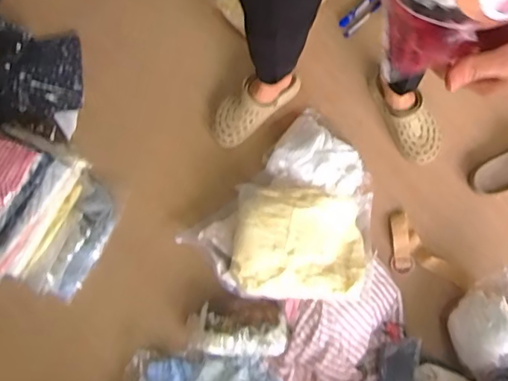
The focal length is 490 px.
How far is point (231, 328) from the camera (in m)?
1.084
